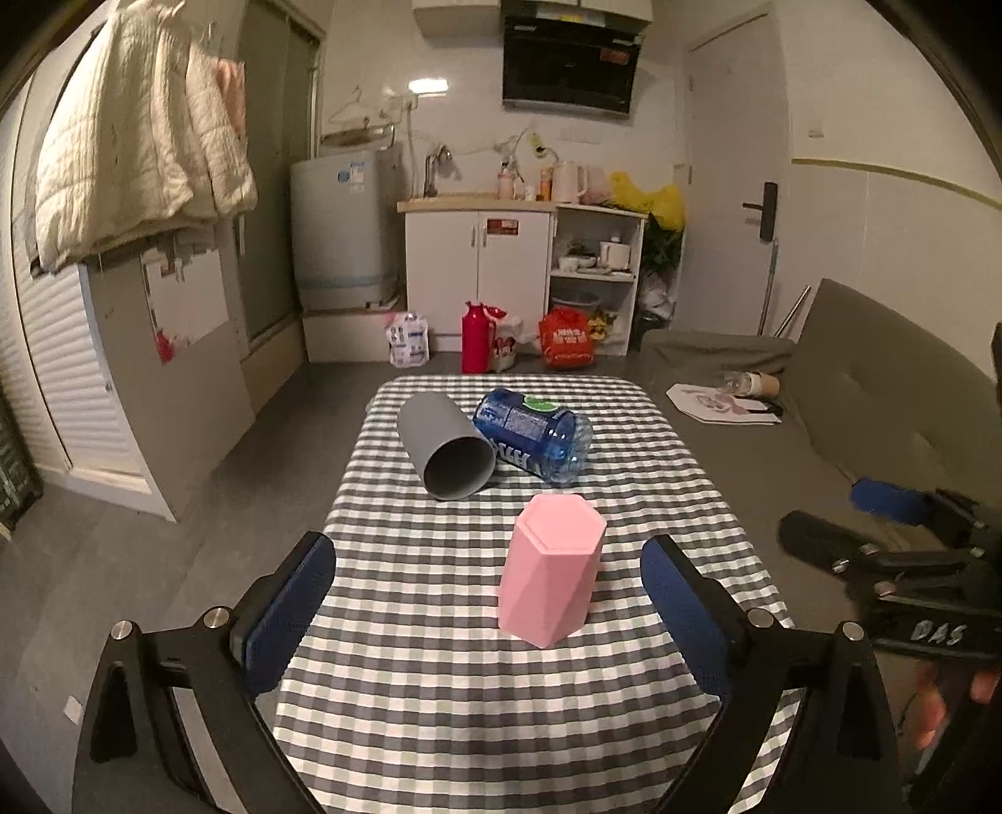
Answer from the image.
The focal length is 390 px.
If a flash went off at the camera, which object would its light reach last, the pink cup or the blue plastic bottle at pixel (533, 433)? the blue plastic bottle
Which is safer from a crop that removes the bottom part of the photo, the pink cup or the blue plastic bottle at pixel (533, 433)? the blue plastic bottle
